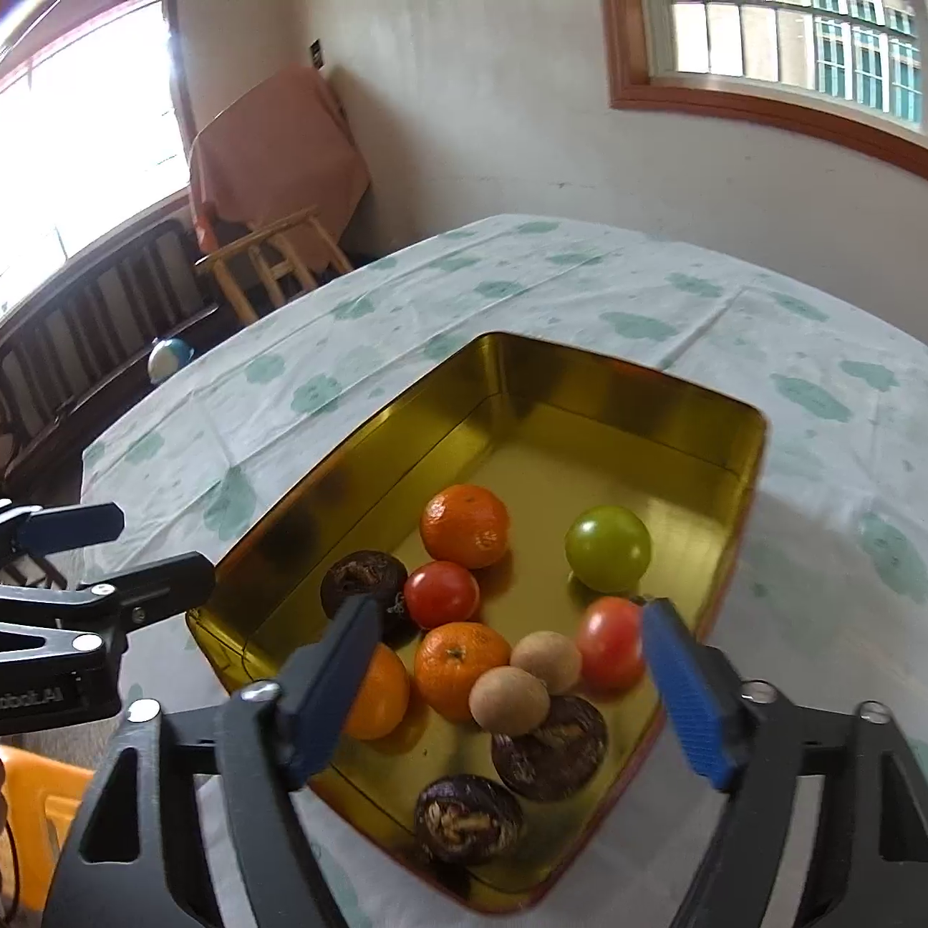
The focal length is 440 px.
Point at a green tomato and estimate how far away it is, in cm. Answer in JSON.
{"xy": [608, 548], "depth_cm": 17.2}
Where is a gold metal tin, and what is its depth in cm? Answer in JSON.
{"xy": [576, 401], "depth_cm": 26.1}
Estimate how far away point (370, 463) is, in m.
0.223
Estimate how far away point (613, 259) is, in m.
0.467
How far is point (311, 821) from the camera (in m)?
0.127
